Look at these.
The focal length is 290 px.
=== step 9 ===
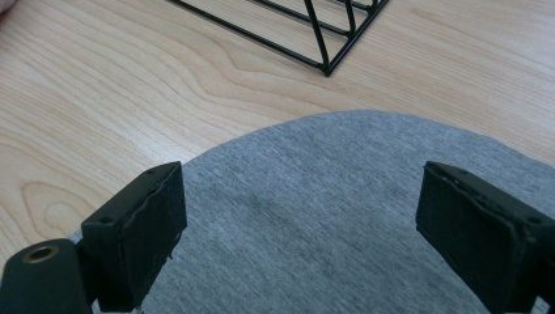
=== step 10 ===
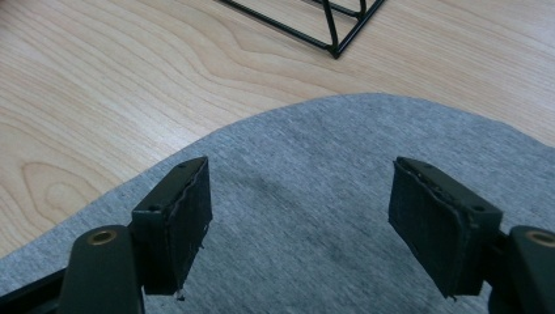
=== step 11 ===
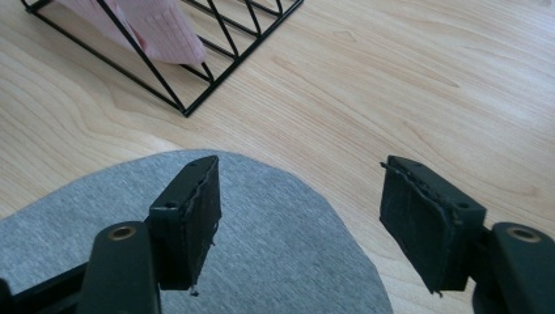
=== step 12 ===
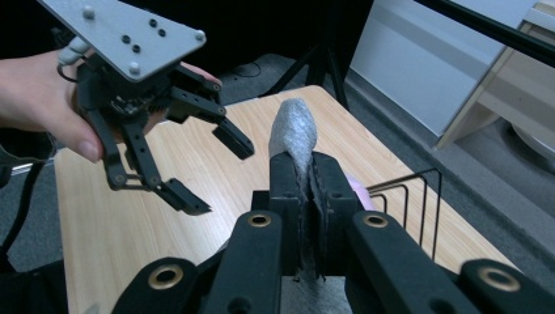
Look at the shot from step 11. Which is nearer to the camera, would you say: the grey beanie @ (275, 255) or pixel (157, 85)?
Looks like the grey beanie @ (275, 255).
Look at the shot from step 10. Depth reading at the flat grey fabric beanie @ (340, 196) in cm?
Depth: 12.3 cm.
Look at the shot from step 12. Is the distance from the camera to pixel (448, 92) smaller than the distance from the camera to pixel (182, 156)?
No.
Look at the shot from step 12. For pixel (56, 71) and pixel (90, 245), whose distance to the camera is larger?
Pixel (90, 245) sits farther back.
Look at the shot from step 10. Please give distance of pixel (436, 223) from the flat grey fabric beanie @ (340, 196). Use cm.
Approximately 5.3 cm.
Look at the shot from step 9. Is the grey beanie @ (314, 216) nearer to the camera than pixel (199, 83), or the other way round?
The grey beanie @ (314, 216) is nearer.
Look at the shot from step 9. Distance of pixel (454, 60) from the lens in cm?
About 17.1 cm from the camera.
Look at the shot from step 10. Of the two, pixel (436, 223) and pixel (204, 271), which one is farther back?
Pixel (204, 271) is deeper.
